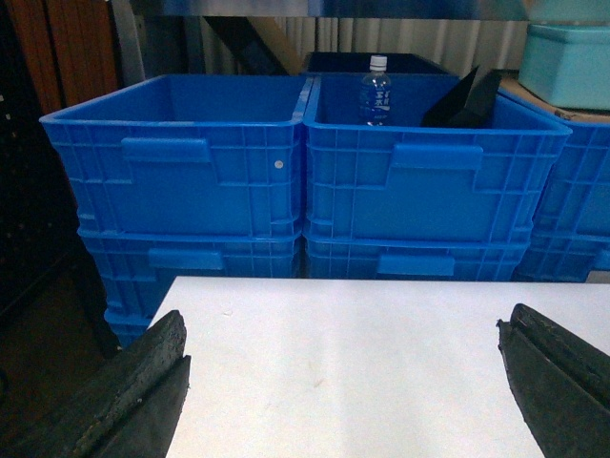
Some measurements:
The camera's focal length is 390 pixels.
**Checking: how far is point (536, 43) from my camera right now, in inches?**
Around 24.7 inches.

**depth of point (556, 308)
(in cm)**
48.7 centimetres.

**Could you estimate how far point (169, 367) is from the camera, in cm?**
Maybe 9.0 centimetres.

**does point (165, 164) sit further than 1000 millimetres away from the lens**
no

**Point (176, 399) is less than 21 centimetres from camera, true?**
yes

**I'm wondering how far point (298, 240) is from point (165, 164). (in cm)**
approx 19.9 centimetres

